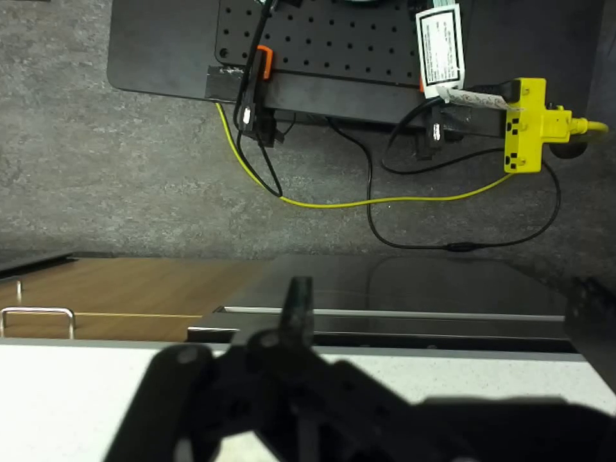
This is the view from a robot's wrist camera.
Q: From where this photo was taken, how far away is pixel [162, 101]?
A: 146.9 cm
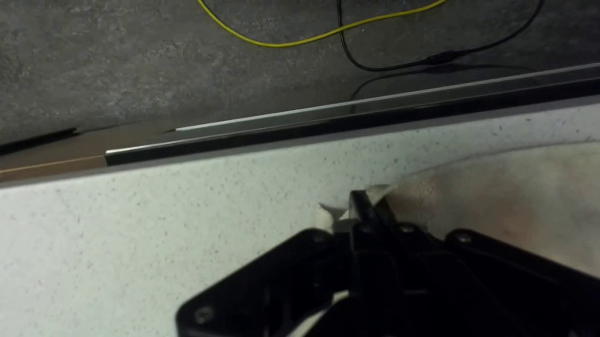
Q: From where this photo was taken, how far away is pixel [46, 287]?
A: 28.1 cm
